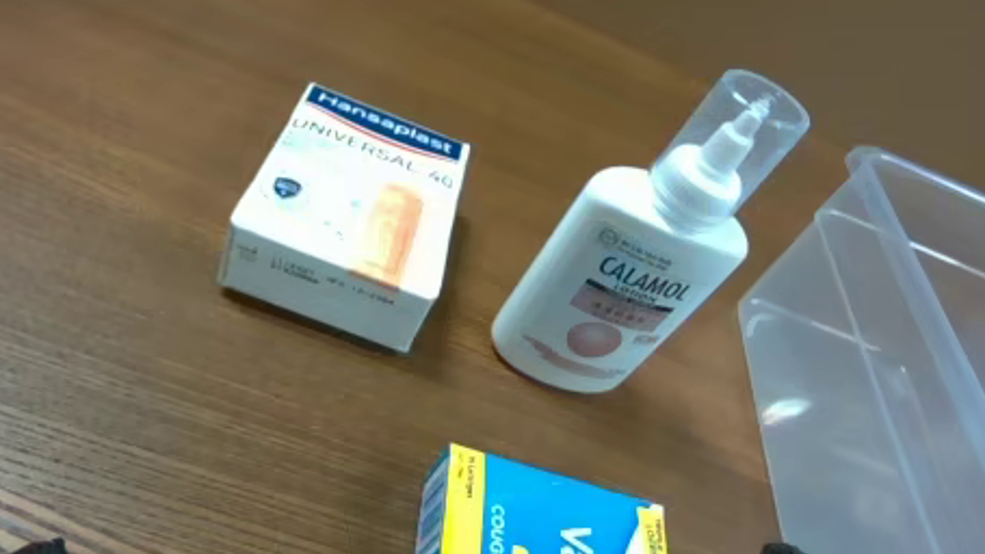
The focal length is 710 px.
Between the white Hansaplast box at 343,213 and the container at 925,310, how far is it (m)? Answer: About 0.215 meters.
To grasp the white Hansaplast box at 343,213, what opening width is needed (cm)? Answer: About 7.8 centimeters.
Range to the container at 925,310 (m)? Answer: About 0.249 meters.
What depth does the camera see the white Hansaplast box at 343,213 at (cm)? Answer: About 26.8 centimeters.
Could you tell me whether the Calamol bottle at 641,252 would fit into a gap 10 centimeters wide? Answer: Yes.
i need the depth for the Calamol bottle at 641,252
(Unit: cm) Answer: About 24.0 centimeters.
